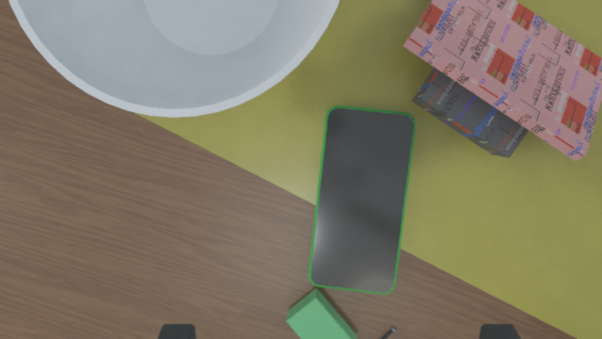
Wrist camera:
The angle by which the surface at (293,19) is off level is 62°.
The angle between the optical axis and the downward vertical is 6°.
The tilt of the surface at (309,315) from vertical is 90°.
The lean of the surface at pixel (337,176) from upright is 90°.
